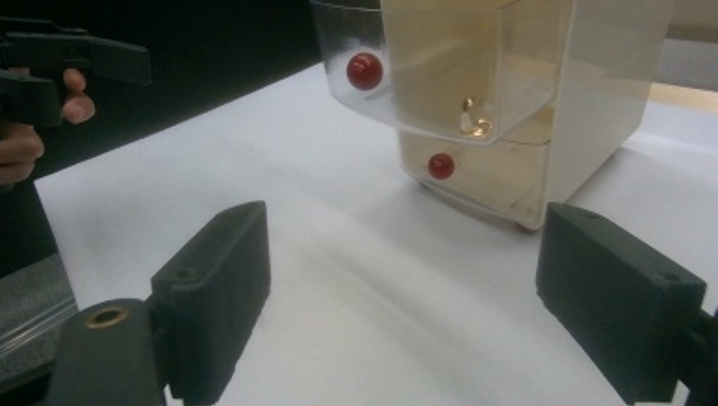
### Which is the far one, point (64, 177) or point (188, 295)?
point (64, 177)

### distance from camera to point (295, 123)? A rough figure will do. Don't use digits.
nineteen inches

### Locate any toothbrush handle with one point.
no toothbrush handle in view

